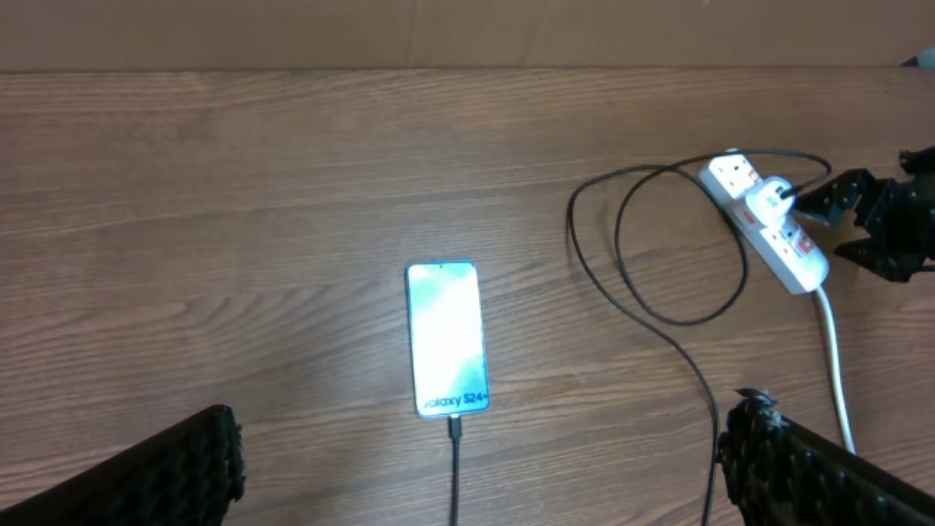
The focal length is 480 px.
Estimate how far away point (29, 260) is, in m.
0.437
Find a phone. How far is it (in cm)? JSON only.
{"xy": [446, 328], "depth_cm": 49.8}
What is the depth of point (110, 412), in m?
0.421
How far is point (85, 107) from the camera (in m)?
0.481
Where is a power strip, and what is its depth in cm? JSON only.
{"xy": [745, 195], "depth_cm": 57.8}
